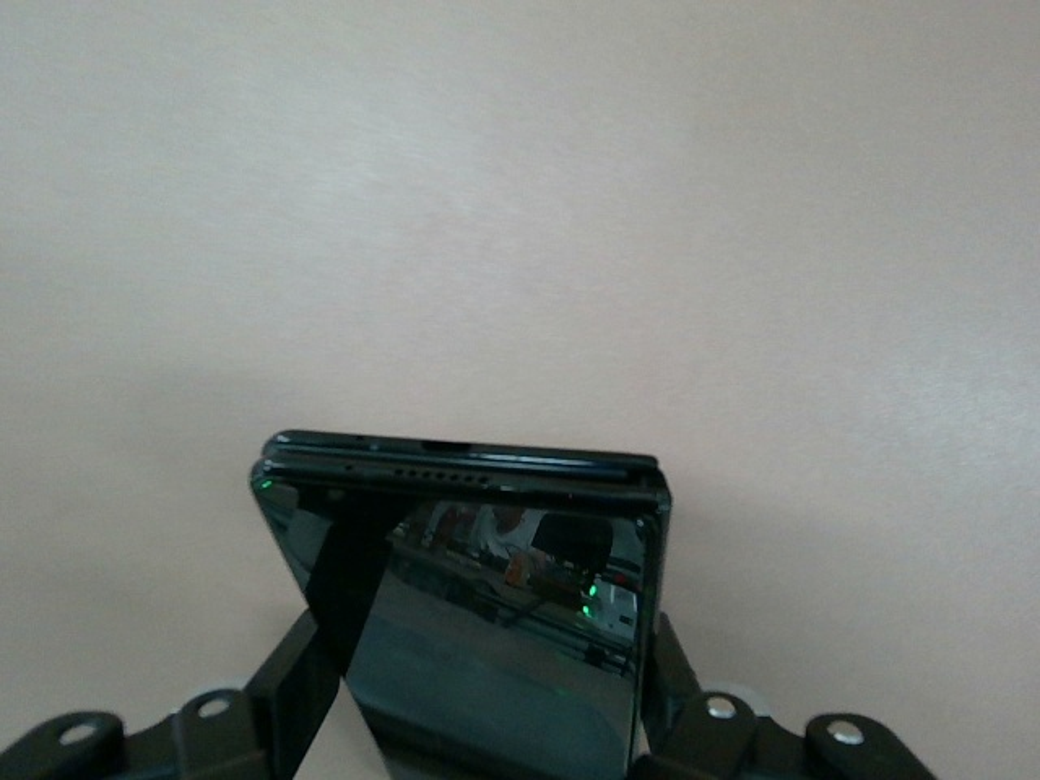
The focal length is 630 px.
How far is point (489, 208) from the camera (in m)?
0.20
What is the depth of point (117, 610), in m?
0.21
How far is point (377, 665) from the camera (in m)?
0.14
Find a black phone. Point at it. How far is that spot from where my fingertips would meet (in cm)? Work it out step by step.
Where the fingertips would meet: at (485, 635), depth ≈ 16.4 cm
Black phone: at (481, 589), depth ≈ 12.5 cm
Ahead = object depth - fingertip depth = 12.5 - 16.4 = -3.9 cm
Right of the fingertips ≈ 0.2 cm
Down from the fingertips ≈ -2.4 cm
Straight-line distance = sqrt(ahead^2 + right^2 + down^2) = sqrt((-3.9)^2 + 0.2^2 + (-2.4)^2) = 4.6 cm
